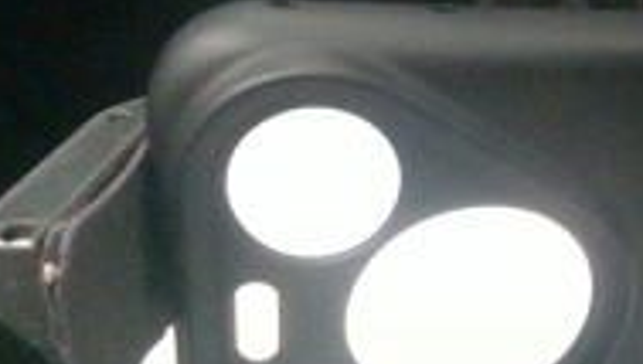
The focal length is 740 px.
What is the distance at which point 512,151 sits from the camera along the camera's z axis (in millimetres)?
77

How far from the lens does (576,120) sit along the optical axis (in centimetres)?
7.7

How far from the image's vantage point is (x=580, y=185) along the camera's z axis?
79mm

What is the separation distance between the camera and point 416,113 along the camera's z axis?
0.243 ft

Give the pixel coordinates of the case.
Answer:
(457,250)

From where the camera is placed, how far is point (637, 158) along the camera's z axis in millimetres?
79
